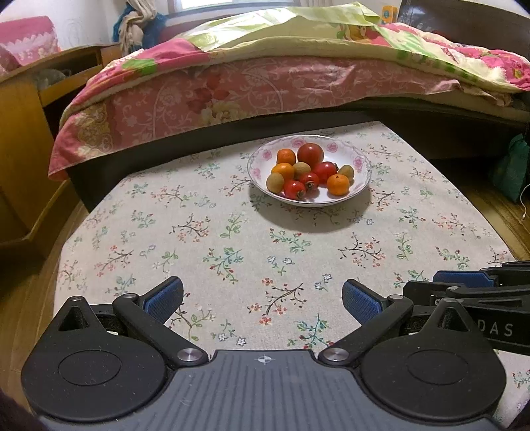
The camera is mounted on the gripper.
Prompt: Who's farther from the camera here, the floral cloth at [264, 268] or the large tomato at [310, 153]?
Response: large tomato

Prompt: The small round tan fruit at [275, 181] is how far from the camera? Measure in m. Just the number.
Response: 0.324

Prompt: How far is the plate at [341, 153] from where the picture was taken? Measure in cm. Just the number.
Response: 38.6

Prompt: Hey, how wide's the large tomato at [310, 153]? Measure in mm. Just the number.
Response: 40

